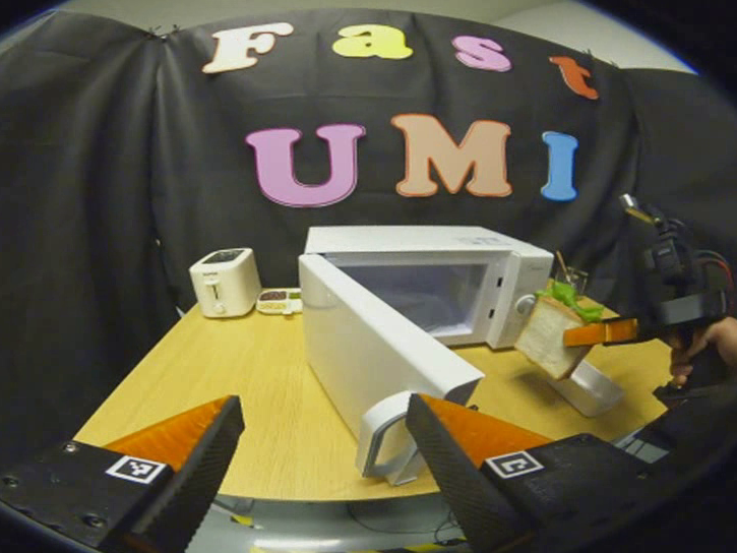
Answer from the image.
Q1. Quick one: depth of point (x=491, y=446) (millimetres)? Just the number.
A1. 93

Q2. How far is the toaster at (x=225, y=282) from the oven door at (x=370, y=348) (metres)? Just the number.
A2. 0.523

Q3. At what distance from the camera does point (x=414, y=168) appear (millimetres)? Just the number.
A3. 799

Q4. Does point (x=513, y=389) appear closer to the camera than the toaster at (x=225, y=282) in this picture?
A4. yes

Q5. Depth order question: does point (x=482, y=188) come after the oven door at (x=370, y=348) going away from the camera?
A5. yes

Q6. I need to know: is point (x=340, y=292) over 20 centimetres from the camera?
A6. yes

